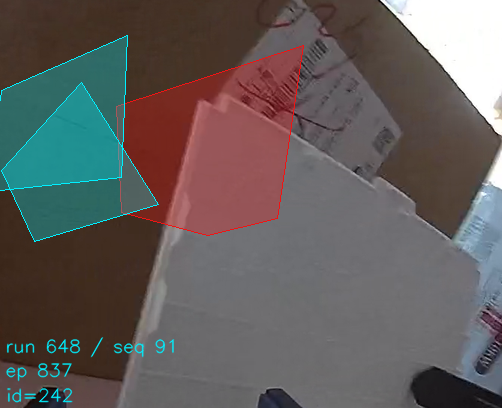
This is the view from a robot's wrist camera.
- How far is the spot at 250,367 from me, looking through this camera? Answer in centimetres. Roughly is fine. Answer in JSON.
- {"value_cm": 17}
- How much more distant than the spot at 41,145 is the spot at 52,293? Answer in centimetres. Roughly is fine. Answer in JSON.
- {"value_cm": 4}
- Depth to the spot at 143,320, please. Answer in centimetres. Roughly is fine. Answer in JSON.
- {"value_cm": 14}
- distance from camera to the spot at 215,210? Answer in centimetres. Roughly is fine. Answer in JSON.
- {"value_cm": 15}
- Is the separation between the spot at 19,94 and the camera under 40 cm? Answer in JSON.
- {"value": true}
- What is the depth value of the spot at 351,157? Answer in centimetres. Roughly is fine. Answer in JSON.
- {"value_cm": 34}
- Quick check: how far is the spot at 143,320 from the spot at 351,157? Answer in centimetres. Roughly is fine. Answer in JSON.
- {"value_cm": 23}
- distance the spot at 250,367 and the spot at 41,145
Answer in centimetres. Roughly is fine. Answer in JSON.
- {"value_cm": 14}
